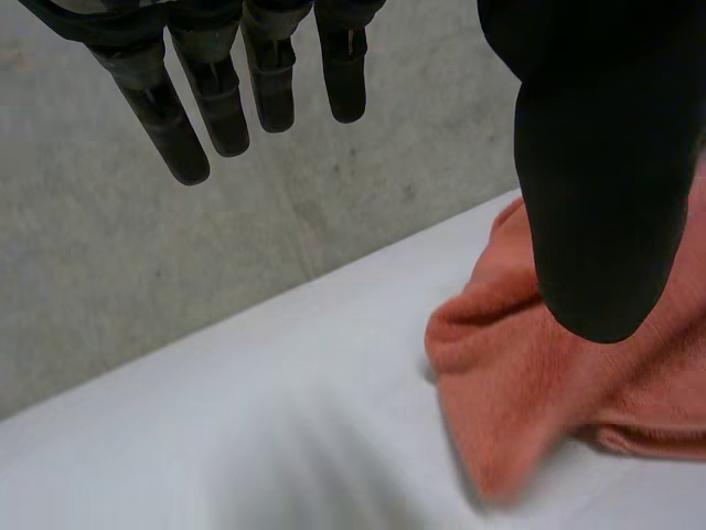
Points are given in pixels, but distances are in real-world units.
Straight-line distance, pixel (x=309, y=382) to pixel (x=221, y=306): 33 centimeters.
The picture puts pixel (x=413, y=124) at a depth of 74 centimeters.
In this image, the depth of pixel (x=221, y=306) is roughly 65 centimeters.
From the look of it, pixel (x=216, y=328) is 63 centimeters from the camera.
